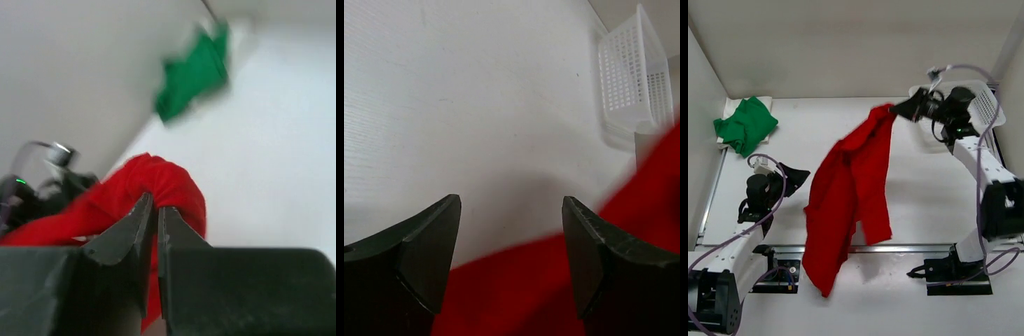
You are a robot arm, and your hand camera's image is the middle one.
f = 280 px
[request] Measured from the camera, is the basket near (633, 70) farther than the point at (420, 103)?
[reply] yes
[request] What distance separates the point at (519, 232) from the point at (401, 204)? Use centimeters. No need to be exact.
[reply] roughly 16 centimeters
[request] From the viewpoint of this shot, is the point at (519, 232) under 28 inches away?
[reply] yes
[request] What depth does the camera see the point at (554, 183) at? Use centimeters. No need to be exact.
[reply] roughly 42 centimeters
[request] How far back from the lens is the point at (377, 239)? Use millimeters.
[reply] roughly 86 millimeters
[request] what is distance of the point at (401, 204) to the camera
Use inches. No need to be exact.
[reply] roughly 9 inches
